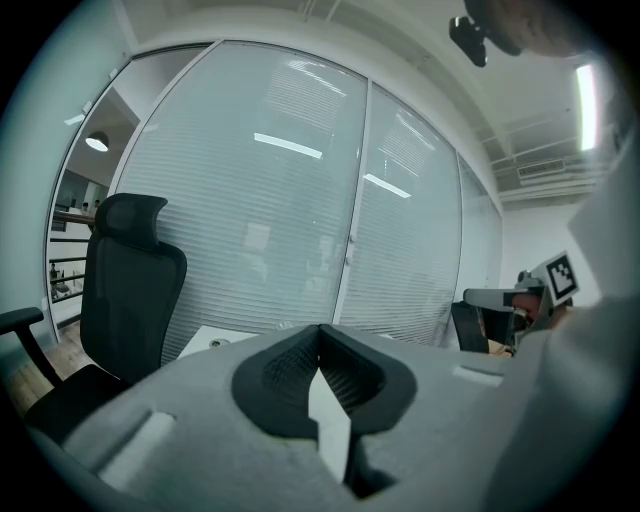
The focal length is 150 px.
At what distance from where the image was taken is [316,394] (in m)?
0.274

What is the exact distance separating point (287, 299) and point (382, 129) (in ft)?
3.534

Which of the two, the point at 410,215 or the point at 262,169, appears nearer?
the point at 262,169

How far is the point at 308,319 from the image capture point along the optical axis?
61.3 cm

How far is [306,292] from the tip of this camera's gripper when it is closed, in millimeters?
513

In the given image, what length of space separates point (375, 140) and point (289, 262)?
2.648 ft

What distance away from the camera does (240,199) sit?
516mm

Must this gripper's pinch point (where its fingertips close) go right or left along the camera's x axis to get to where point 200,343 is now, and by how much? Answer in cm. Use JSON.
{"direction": "left", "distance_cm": 35.7}

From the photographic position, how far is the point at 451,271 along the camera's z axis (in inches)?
38.56

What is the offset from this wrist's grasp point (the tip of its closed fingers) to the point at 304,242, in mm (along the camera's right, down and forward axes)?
(-74, -100, 490)

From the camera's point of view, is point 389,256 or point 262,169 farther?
point 389,256

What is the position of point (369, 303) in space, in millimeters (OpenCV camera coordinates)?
(238, 244, 703)

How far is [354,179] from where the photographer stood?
2.179ft

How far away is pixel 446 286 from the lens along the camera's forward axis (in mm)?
960

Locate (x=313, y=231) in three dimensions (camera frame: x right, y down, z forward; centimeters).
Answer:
(-3.1, -9.3, 61.0)

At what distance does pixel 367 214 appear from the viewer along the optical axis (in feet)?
2.248

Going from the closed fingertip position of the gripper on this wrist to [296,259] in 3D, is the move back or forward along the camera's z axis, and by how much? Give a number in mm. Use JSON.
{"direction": "forward", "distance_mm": 482}

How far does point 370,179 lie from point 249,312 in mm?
815

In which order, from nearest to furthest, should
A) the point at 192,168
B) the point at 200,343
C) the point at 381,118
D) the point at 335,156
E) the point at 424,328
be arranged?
the point at 200,343
the point at 192,168
the point at 335,156
the point at 381,118
the point at 424,328

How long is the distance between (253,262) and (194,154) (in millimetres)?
520

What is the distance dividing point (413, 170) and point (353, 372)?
111.1cm

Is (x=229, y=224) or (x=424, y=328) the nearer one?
(x=229, y=224)

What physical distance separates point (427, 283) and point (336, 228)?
73.6 cm

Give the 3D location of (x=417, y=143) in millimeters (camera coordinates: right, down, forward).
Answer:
(697, -802, 834)

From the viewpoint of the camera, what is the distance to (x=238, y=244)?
0.521 meters

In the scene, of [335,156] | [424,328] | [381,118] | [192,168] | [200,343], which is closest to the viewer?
[200,343]

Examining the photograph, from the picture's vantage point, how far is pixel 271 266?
56.2 cm
